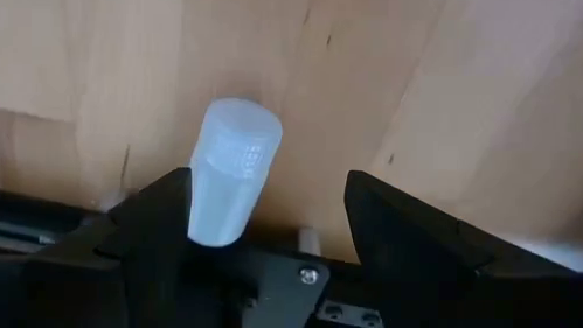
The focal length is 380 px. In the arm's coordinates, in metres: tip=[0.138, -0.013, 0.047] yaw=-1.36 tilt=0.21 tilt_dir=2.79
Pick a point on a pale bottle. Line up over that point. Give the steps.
Pale bottle: at (233, 174)
Spot straight below the gripper: (276, 93)
Error right in the picture ≈ -0.015 m
Error up in the picture ≈ -0.024 m
Picture right, in the arm's axes = (cos(yaw), sin(yaw)) = (cos(-1.36), sin(-1.36)) = (0.209, -0.978)
Picture up, in the arm's axes = (-sin(yaw), cos(yaw)) = (0.978, 0.209)
Move = error right × picture right + error up × picture up = -0.015 × (0.209, -0.978) + (-0.024) × (0.978, 0.209) = (-0.027, 0.010) m
Goal = tip + move = (0.138, -0.013) + (-0.027, 0.010) = (0.111, -0.003) m
Distance to move = √((-0.027)² + 0.010²) = 0.029 m
Lined up before moving (within 0.02 m)? 0.029 ≥ 0.02, so no
